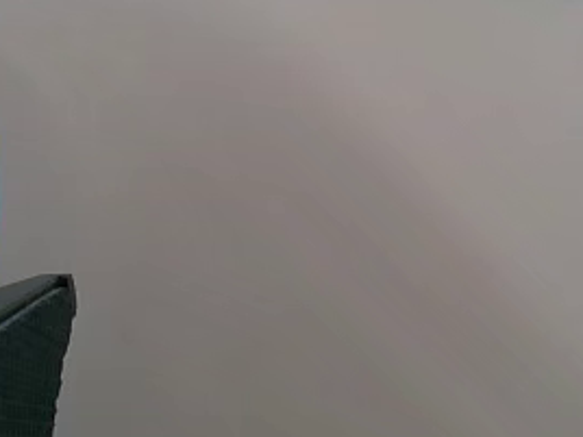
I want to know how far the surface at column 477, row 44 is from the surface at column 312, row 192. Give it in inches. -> 4.3 in
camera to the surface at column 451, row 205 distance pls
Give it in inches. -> 10.5 in
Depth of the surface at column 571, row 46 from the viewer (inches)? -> 13.4 in
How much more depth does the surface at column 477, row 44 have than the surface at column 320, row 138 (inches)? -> 2.1 in
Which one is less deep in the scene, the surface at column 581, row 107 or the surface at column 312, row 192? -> the surface at column 312, row 192
